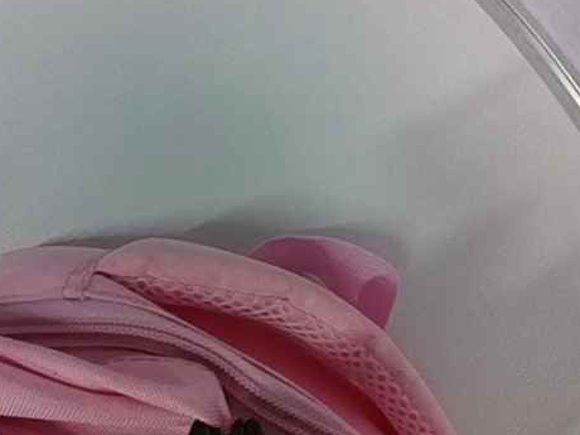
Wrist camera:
Question: Would you say the spot at pixel 226,395 sits under 1.7 in away from the camera? (yes/no)
Answer: no

Question: Would you say the spot at pixel 298,122 sits under 18 in away from the camera? (yes/no)
Answer: yes

Question: Would you say the spot at pixel 164,105 sits under 4 in away from the camera? (yes/no)
Answer: no

